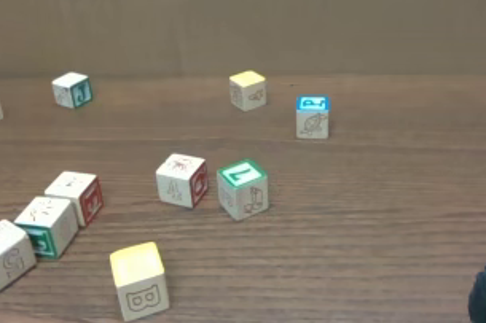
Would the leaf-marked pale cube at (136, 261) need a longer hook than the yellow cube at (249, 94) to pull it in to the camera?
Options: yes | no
no
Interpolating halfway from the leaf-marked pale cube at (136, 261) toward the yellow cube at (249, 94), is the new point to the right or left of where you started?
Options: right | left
right
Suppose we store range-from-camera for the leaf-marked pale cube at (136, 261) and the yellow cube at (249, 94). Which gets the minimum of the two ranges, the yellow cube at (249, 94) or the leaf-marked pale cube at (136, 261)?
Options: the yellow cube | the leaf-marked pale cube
the leaf-marked pale cube
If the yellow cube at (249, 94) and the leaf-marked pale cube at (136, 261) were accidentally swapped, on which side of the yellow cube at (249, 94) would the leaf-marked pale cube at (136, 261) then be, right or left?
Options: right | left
right
